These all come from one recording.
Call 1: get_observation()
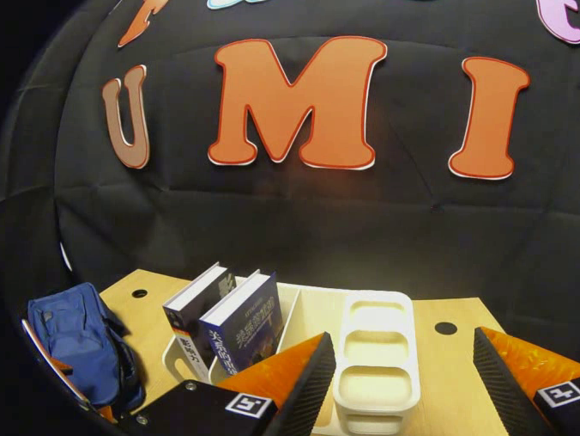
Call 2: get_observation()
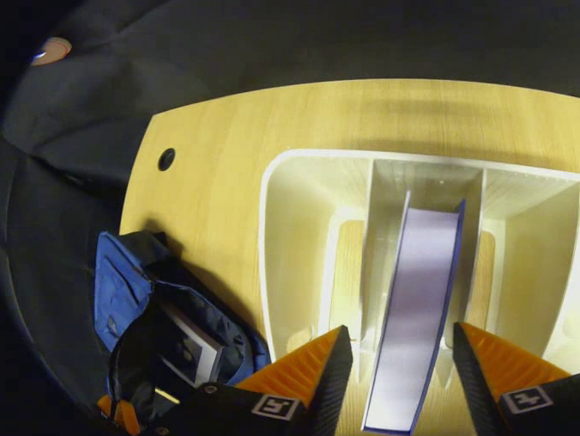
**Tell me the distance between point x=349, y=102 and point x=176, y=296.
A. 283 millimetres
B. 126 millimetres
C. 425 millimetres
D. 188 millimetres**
C

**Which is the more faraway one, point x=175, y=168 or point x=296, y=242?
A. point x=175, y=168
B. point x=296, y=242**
A

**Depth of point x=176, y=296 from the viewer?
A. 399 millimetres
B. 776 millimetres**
A

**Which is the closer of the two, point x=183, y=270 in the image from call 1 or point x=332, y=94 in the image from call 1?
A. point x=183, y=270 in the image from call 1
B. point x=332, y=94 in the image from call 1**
B

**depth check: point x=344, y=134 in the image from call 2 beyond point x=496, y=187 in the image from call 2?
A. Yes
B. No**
A

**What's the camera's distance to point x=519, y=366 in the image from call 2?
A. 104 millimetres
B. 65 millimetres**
B

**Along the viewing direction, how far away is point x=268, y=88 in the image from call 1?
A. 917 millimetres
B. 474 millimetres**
B

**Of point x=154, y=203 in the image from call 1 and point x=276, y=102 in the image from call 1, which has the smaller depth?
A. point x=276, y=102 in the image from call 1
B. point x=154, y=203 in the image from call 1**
A

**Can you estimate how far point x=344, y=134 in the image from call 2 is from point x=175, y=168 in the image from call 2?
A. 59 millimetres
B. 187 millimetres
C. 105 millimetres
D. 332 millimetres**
D

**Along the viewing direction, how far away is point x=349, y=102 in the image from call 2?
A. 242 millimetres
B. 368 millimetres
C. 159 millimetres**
B

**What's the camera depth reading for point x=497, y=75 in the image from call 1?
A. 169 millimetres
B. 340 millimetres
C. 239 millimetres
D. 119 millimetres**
B

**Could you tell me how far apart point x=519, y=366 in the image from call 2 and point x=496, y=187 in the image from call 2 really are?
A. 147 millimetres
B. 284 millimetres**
A

